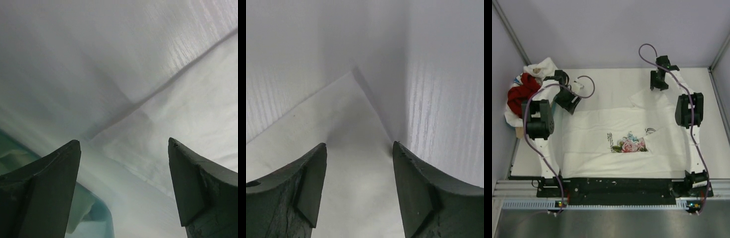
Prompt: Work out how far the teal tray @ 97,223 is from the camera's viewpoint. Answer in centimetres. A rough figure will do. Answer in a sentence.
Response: The camera depth at the teal tray @ 97,223 is 22 cm.

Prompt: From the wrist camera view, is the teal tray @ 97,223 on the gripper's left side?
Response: Yes

